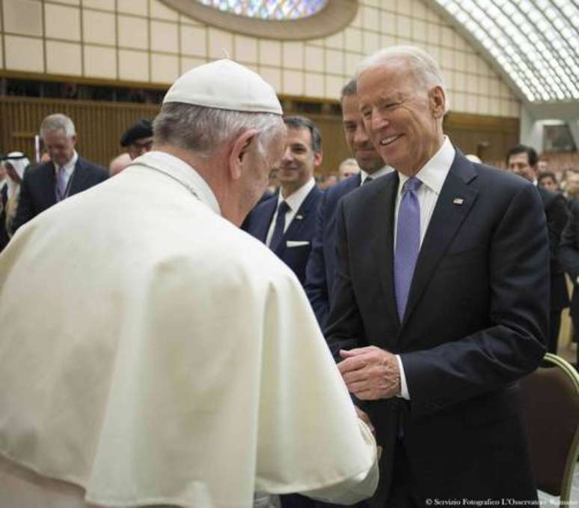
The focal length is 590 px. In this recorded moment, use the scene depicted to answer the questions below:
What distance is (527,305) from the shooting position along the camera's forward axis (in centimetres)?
161

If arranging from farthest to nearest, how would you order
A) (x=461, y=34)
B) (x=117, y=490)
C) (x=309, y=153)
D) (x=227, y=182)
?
(x=461, y=34) → (x=309, y=153) → (x=227, y=182) → (x=117, y=490)

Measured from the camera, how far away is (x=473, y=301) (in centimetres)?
166

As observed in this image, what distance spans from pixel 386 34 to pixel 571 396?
69.9 ft

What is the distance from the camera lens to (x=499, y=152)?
25.5 m

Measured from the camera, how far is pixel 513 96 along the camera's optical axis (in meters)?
26.2

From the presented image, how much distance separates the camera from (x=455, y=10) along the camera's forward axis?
23.3 metres

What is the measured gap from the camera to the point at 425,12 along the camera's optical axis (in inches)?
895

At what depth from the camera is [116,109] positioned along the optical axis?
15.5m

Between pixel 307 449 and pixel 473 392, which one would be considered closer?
pixel 307 449

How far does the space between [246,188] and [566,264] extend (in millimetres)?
3803

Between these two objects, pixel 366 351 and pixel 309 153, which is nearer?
pixel 366 351

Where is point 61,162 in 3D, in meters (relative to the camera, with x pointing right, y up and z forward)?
(-1.80, 0.72, 4.68)

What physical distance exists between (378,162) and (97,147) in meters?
13.9

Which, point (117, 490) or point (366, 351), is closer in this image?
point (117, 490)

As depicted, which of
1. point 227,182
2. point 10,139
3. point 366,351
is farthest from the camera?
point 10,139

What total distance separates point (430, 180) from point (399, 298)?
0.37 metres

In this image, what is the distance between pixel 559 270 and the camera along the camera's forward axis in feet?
14.8

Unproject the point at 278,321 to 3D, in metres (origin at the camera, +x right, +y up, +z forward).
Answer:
(-0.02, -0.13, 1.11)

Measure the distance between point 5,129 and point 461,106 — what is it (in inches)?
683

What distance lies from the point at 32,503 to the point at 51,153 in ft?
13.0

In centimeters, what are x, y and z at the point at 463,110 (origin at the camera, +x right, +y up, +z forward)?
(710, 585, 2419)

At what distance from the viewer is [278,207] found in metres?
3.46
